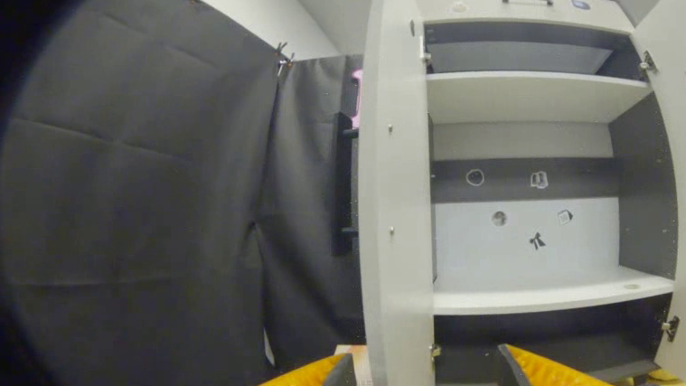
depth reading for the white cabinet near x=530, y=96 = 47.6 centimetres.
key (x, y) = Not in the image.
